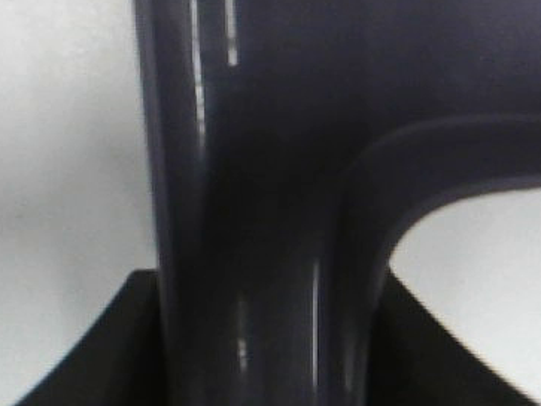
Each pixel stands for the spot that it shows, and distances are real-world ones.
> What's the length of the vector from pixel (112, 161) to pixel (522, 209)?
Straight line: 0.078m.
> Please give distance of pixel (502, 294) from pixel (424, 381).
roughly 0.072m
> What distance is pixel (112, 161) from the camera at?
Around 0.132m.
> Work out how much farther pixel (522, 209) lies from the camera than pixel (424, 381) does.
0.059m behind.
> Tell me the distance between the camera and pixel (502, 294).
Depth: 0.152m.
> What's the depth to pixel (532, 278)?
The depth is 0.151m.
> please estimate depth for pixel (15, 60)
The camera is 0.123m from pixel (15, 60).
